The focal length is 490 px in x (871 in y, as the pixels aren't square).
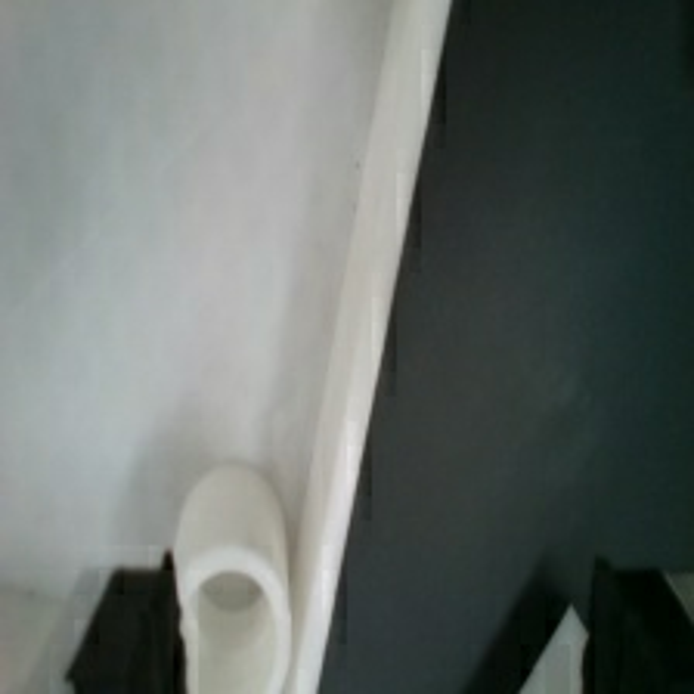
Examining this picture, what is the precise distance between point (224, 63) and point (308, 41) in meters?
0.022

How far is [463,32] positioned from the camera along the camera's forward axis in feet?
0.461

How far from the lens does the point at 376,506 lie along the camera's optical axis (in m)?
0.163

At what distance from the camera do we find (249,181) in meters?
0.135

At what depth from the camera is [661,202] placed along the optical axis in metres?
0.162

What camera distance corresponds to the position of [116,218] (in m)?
0.130

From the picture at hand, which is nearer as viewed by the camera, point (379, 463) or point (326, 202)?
point (326, 202)

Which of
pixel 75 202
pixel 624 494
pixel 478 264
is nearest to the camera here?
pixel 75 202

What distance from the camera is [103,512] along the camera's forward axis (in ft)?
0.471

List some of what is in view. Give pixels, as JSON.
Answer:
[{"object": "rounded white stub", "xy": [233, 574]}]

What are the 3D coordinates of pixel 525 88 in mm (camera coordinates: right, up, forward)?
(52, 43, 147)

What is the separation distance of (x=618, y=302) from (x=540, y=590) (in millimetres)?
64

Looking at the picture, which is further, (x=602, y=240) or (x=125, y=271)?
(x=602, y=240)

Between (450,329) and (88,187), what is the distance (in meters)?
0.106

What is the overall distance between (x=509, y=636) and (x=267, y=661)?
9.0 cm

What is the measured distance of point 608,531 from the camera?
18.2 cm

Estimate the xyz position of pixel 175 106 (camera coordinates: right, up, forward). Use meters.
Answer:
(-0.046, 0.034, 0.128)

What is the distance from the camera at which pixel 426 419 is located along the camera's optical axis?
0.160 metres
